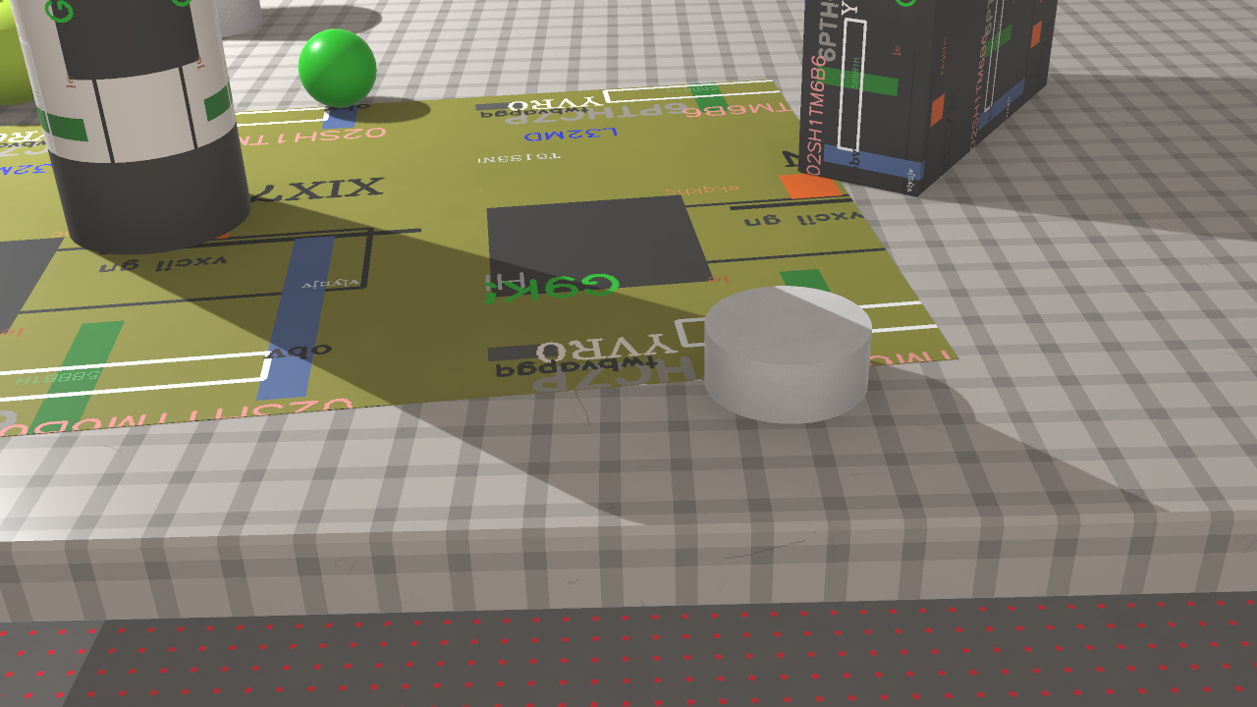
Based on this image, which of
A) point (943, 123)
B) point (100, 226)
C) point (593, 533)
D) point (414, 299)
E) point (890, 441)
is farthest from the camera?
point (943, 123)

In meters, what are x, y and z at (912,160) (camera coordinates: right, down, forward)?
(0.121, -0.082, 0.570)

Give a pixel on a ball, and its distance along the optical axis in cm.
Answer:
(337,68), 67.2 cm

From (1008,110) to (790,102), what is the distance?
109mm

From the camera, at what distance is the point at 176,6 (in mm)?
512

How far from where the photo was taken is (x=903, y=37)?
21.60 inches

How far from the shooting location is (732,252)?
0.533m

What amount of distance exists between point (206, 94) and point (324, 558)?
0.238 meters

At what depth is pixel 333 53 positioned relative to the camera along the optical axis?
67.1 centimetres

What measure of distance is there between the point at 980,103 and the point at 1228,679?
1.166 metres

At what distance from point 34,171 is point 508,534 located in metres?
0.377

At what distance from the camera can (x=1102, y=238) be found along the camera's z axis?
537mm

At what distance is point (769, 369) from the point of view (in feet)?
1.357

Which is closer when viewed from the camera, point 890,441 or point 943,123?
point 890,441

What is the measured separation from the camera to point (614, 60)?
0.758 m

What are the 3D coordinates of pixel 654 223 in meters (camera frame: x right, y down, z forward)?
(0.011, -0.055, 0.560)

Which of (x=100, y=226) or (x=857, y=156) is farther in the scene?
(x=857, y=156)

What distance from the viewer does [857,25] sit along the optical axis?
557 millimetres
